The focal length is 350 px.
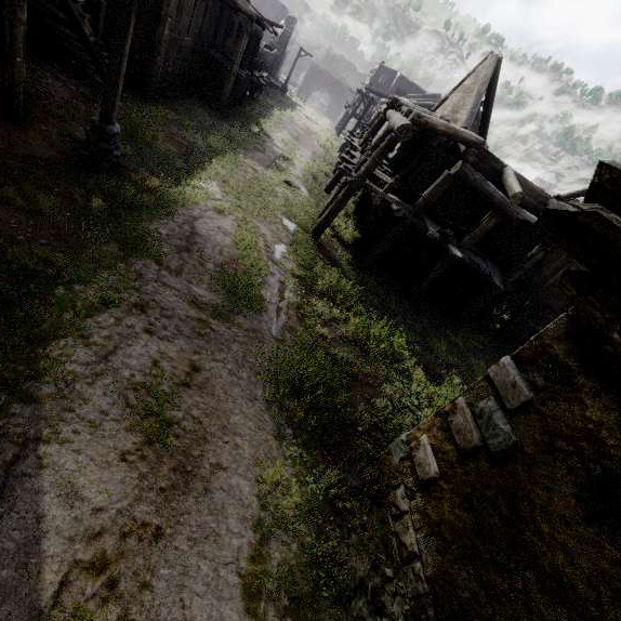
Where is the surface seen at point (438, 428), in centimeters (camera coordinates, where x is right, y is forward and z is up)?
(194, 533, -180)

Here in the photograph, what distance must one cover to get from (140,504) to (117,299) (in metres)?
3.35

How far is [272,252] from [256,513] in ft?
24.3

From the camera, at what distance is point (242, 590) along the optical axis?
361 cm

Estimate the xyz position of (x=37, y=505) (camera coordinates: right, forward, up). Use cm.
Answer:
(-266, 326, -190)

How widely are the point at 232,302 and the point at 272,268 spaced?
2374 mm

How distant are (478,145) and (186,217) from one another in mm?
9705

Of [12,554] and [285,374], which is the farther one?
[285,374]

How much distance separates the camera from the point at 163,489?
4.00 meters

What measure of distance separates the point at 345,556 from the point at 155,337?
14.2ft

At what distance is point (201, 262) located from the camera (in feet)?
26.5

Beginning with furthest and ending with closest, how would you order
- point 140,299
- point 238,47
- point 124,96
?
point 238,47 → point 124,96 → point 140,299

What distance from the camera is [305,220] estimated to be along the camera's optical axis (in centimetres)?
1409

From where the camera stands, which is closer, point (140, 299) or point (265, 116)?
point (140, 299)

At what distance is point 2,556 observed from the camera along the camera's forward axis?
2.88 metres

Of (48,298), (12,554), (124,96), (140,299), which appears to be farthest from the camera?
(124,96)

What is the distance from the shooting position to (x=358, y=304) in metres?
11.7

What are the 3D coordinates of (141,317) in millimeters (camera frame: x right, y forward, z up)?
(-2901, 5813, -119)

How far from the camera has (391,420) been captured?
24.6ft

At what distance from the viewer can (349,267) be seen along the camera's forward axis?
13.7 m

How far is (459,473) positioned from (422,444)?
29.8 inches

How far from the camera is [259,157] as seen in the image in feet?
56.5

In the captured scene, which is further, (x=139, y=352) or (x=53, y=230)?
(x=53, y=230)
